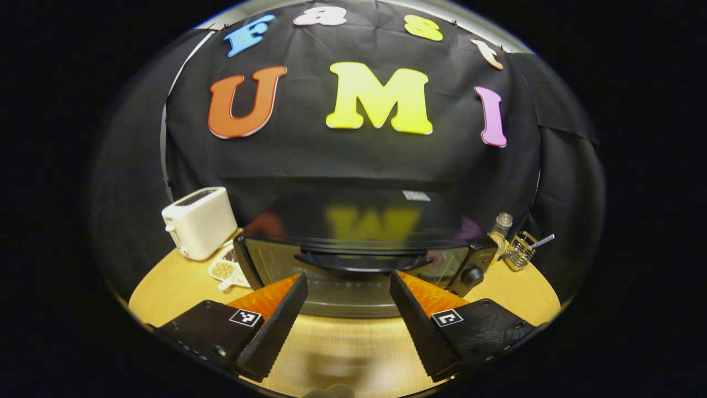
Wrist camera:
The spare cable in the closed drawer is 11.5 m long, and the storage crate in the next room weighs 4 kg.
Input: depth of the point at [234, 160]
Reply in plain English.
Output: Maybe 43.6 cm.
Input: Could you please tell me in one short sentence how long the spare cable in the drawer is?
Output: The spare cable is 11.5 m long.
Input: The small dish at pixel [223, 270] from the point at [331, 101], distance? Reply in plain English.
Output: Roughly 55.1 cm in a straight line.
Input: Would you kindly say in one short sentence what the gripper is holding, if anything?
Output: The gripper's jaws are open and don't appear to be holding anything.
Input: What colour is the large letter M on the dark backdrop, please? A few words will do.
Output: Bright yellow
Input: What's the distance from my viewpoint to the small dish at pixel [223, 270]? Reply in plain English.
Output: I'd say 28.4 cm.
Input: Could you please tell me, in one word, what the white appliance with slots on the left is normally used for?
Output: Toasting
